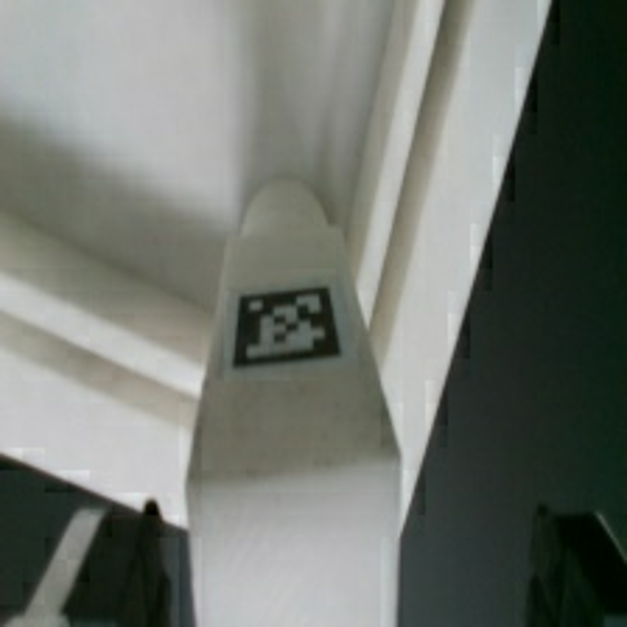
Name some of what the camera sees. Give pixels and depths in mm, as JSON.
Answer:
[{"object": "leg", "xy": [284, 421], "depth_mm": 72}]

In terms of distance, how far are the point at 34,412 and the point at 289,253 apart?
84 millimetres

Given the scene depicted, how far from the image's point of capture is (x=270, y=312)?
3.69 inches

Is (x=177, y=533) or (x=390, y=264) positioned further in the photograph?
(x=177, y=533)

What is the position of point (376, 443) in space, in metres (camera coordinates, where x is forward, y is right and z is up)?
(0.068, 0.009, -0.012)

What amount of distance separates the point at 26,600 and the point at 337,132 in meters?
0.163

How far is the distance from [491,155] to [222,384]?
0.088 m

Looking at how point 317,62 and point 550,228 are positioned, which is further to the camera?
point 550,228

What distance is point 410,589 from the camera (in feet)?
0.641

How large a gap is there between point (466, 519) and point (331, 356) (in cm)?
13.2

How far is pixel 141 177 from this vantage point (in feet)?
0.483

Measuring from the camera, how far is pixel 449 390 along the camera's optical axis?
17.7 centimetres

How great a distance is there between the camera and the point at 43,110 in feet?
0.462

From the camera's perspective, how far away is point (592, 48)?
0.503ft

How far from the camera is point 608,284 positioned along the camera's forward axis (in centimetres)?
17.3

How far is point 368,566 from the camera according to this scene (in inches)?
2.77

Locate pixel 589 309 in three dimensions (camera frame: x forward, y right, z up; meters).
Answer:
(0.174, 0.106, 0.000)

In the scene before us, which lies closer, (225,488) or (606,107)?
(225,488)
